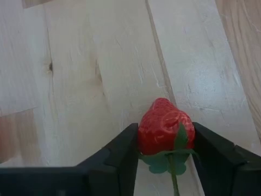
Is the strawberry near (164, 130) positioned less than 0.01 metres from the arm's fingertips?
No

